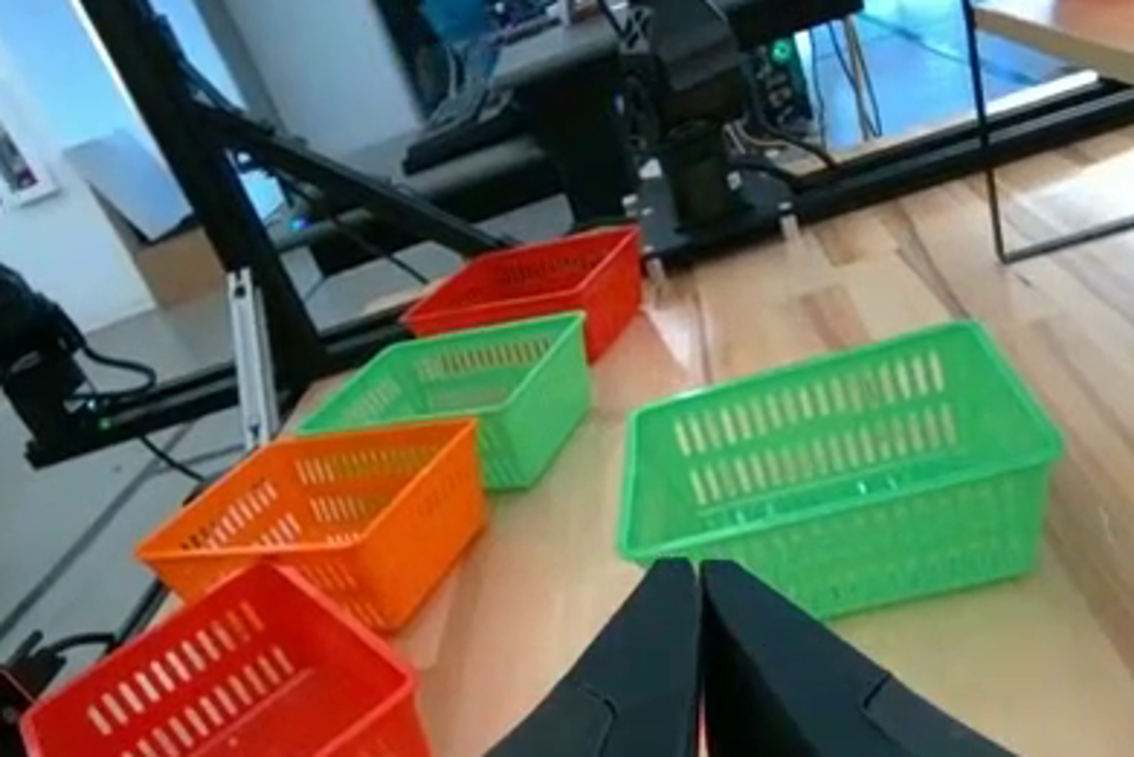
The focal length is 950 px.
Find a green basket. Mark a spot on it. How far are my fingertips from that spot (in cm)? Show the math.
Where the fingertips would meet: pixel (715, 595), depth ≈ 10.9 cm
Green basket: pixel (839, 471), depth ≈ 40.8 cm
Forward = object depth - fingertip depth = 40.8 - 10.9 = 29.9 cm
Right of the fingertips ≈ 8.2 cm
Down from the fingertips ≈ -0.2 cm
Total distance = √(forward² + right² + down²) = √(29.9² + 8.2² + (-0.2)²) = 31.0 cm
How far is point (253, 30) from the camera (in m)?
4.206
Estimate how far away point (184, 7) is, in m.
4.025
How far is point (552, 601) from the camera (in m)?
0.408
